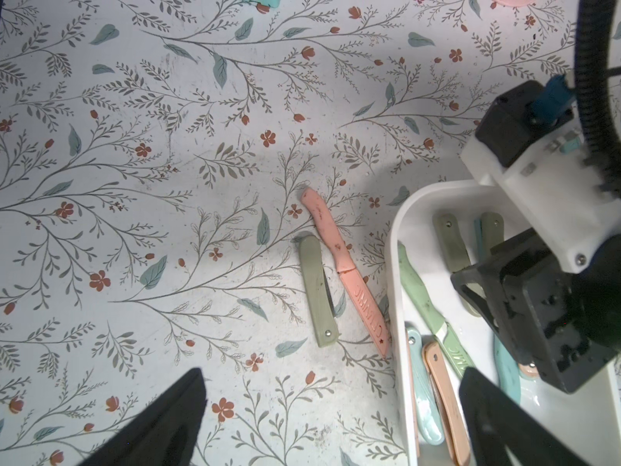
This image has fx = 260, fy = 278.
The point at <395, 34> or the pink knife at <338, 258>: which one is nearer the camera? the pink knife at <338, 258>
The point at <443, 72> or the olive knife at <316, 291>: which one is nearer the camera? the olive knife at <316, 291>
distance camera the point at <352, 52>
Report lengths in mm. roughly 294 mm
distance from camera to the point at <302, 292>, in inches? roughly 10.2 in
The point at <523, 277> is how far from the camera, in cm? roughly 13.3 cm
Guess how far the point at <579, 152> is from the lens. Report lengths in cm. roughly 12.3 cm
